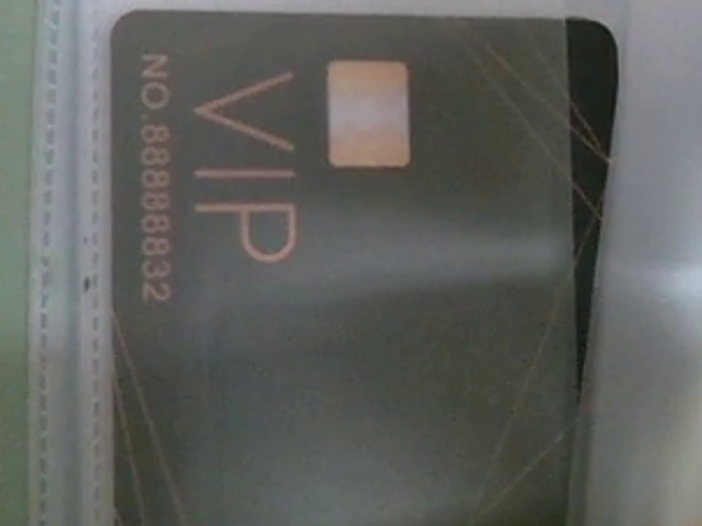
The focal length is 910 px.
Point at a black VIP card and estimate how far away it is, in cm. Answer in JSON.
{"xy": [355, 200], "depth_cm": 9.6}
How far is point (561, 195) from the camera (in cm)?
9.9
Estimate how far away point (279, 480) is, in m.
0.094
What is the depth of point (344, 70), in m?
0.097
